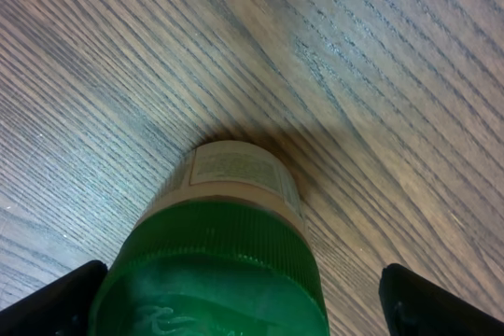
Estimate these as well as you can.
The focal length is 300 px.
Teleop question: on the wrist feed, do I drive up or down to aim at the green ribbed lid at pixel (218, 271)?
The gripper should go up.

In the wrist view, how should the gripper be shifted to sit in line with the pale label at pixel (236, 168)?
Go 0.004 metres left and 0.023 metres up.

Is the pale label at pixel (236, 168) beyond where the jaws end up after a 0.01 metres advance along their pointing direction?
yes

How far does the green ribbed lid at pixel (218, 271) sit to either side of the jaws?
Something like 0.007 metres left.

